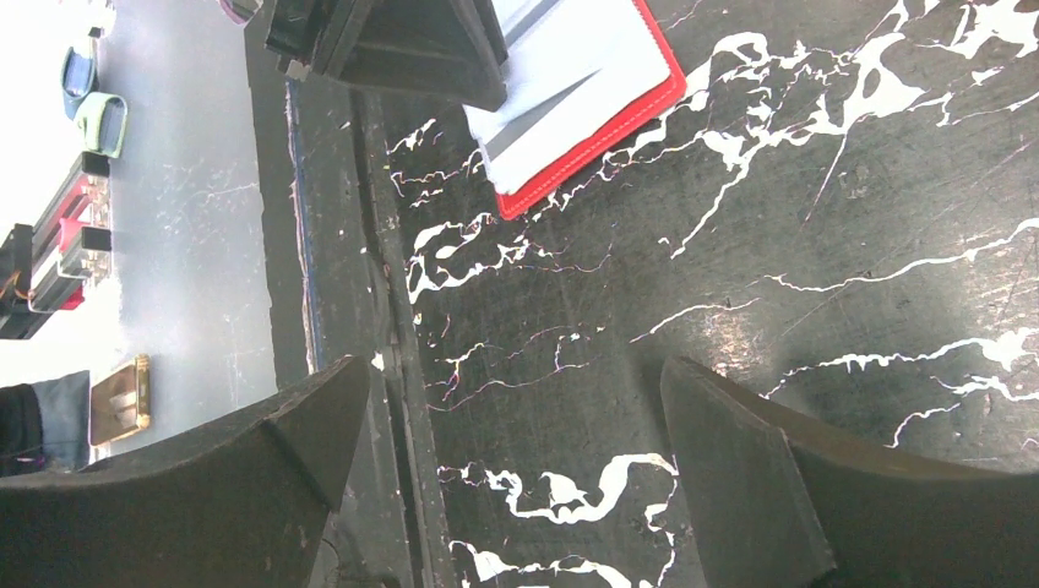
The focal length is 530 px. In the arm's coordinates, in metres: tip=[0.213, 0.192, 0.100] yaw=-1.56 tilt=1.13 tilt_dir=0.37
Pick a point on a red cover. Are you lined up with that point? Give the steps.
Red cover: at (665, 94)
Where the gripper would land, going straight down: (641, 368)
Offset right in the picture ≈ 0.021 m
Offset up in the picture ≈ 0.109 m
Picture right, in the arm's axes = (cos(yaw), sin(yaw)) = (cos(-1.56), sin(-1.56)) = (0.011, -1.000)
Picture up, in the arm's axes = (-sin(yaw), cos(yaw)) = (1.000, 0.011)
Move = offset right × picture right + offset up × picture up = 0.021 × (0.011, -1.000) + 0.109 × (1.000, 0.011) = (0.109, -0.020) m
Target = tip + move = (0.213, 0.192) + (0.109, -0.020) = (0.322, 0.172) m
Length of the move = √(0.109² + (-0.020)²) = 0.111 m
Lined up (within 0.02 m)? 0.111 ≥ 0.02, so no
